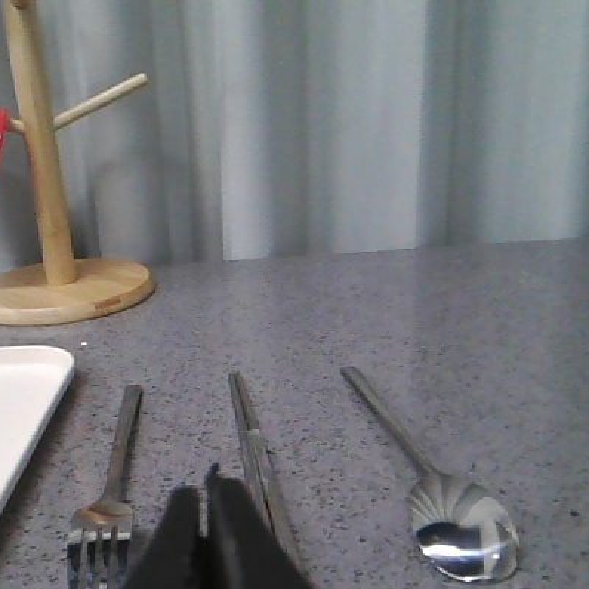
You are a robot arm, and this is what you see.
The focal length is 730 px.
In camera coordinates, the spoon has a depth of 26.7 centimetres.
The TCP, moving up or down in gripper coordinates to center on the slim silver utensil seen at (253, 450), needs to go 9.9 centimetres down.
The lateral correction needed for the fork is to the left.
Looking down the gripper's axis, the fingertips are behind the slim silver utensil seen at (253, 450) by 20.5 centimetres.
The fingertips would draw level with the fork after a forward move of 12.8 centimetres.
